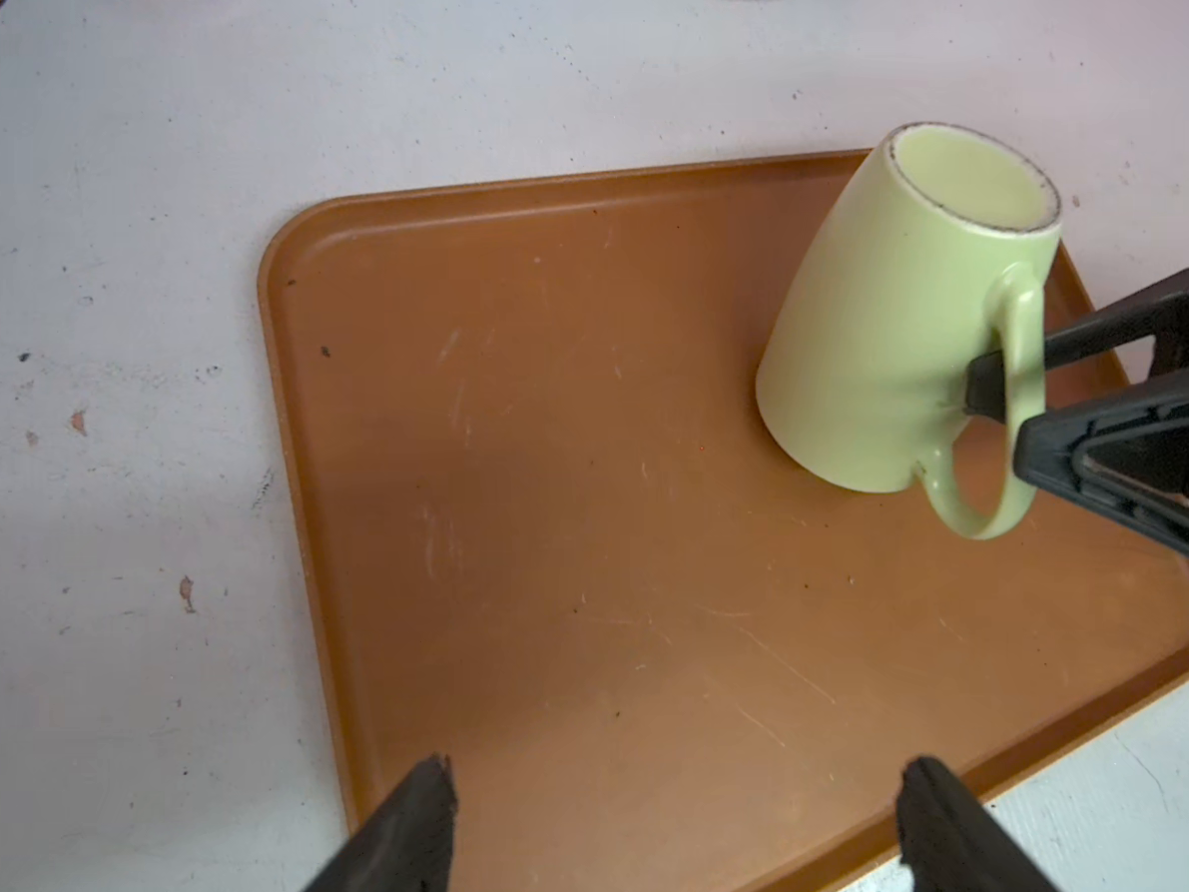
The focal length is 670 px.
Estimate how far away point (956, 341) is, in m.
0.22
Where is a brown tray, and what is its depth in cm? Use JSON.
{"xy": [682, 641], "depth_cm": 24.5}
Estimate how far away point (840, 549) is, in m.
0.28
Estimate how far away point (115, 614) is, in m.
0.20
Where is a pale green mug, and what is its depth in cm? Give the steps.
Position in the image: (914, 292)
Edges: (799, 265), (1042, 363)
Size in the image = √((1042 - 799)² + (363 - 265)²) = 262 px
True size ≈ 8.4 cm
Distance = focal length · true size / size in the image = 670 · 8.4 / 262 = 21.5 cm
